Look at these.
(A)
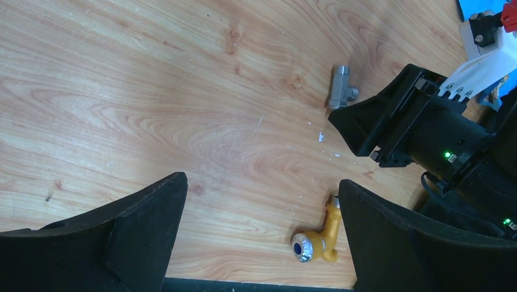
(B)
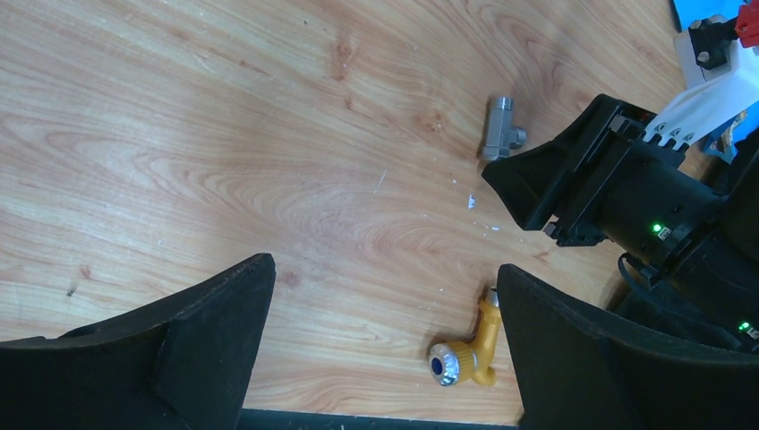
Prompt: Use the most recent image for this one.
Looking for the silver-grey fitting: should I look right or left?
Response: right

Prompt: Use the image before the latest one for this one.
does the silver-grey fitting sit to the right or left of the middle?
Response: right

